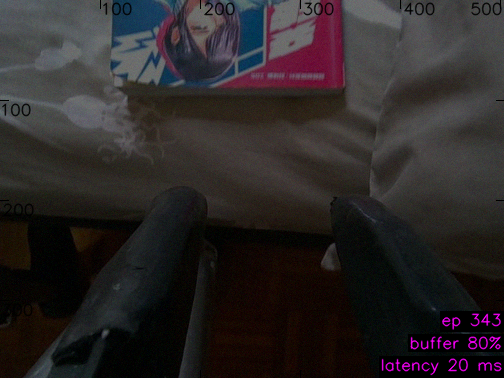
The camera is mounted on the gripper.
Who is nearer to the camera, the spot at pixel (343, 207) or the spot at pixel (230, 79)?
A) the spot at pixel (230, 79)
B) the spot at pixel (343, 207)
B
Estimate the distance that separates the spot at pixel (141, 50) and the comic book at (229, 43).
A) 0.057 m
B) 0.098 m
A
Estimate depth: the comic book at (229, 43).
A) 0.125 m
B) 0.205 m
B
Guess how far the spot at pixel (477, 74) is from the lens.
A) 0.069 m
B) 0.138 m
B
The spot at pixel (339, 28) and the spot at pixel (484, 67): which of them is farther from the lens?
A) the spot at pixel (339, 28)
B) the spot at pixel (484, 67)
A
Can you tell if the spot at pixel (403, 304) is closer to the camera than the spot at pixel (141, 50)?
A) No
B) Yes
B
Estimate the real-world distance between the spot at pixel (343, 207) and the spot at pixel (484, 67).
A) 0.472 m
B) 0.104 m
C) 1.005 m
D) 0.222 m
B
